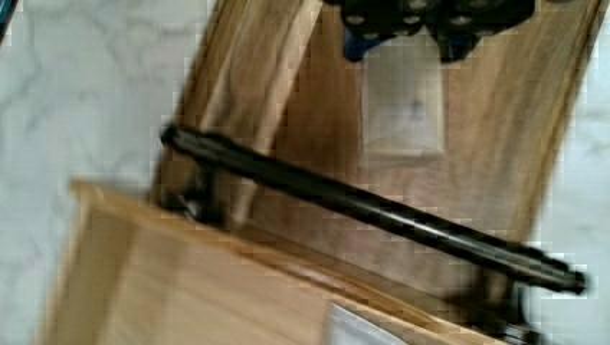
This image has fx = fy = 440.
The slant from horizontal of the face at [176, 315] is 0°.
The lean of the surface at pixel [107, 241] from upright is 2°.
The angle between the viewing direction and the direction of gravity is 9°.
